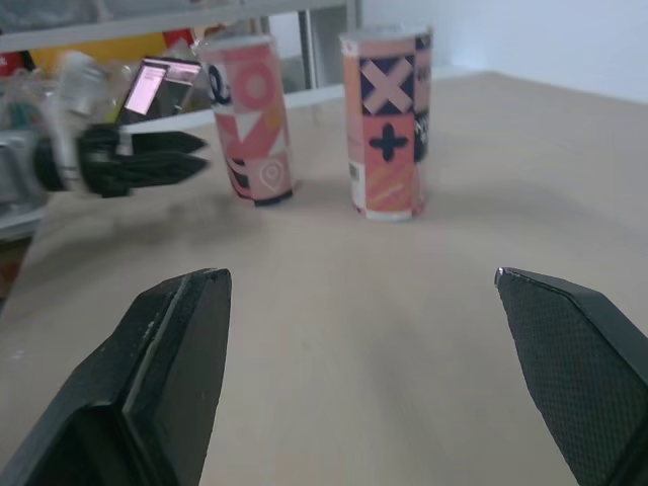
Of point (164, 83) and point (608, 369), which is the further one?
point (164, 83)

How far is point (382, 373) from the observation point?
8.10 inches

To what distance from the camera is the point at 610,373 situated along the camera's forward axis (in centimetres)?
6.2

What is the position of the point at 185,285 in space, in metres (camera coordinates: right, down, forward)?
(-0.026, 0.008, 0.076)

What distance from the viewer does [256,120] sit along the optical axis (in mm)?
351

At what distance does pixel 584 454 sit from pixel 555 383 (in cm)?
1.3

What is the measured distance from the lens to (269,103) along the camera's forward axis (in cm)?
34.7

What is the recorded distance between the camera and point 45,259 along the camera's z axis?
345 millimetres

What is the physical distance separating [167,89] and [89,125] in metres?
0.687

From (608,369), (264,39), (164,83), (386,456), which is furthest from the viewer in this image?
(164,83)

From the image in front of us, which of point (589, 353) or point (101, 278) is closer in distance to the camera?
point (589, 353)

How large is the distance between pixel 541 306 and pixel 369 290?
18.3 cm

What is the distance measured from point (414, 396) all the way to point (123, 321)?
0.158 metres

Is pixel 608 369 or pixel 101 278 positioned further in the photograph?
pixel 101 278

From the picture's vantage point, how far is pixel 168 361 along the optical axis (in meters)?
0.060

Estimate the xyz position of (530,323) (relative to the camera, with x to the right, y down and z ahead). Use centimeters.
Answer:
(4.5, 1.8, 8.7)

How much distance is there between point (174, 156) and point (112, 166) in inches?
2.07

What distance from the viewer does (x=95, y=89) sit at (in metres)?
0.330

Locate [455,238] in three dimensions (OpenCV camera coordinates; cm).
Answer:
(10.1, -0.4, 30.4)

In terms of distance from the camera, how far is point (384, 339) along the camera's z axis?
22.5 cm

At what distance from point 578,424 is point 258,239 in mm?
285

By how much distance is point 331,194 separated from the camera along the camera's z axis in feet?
1.274

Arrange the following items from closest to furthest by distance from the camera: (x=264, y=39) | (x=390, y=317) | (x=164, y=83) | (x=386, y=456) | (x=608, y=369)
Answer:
(x=608, y=369), (x=386, y=456), (x=390, y=317), (x=264, y=39), (x=164, y=83)
